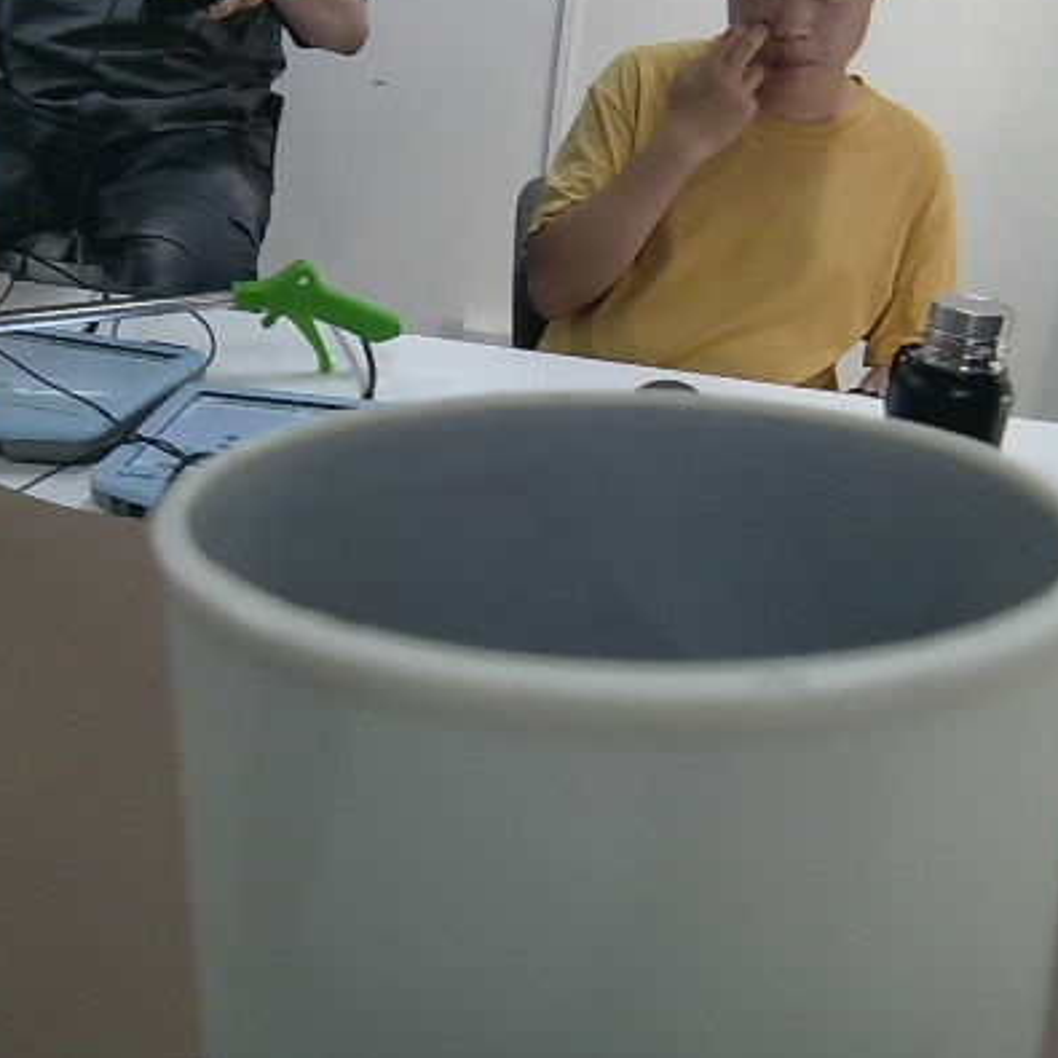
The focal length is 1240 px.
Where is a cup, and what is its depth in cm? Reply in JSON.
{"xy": [630, 732], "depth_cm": 6.8}
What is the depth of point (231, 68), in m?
1.692
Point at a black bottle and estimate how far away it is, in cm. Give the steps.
Position in the image: (946, 379)
Edges: (905, 347), (1006, 375)
Apparent size = sqrt((1006 - 905)^2 + (375 - 347)^2) = 105 px
Real size ≈ 5.9 cm
Depth = focal length * real size / apparent size = 1240 * 5.9 / 105 = 69.7 cm
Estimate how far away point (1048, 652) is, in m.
0.094
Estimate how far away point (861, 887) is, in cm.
7.5
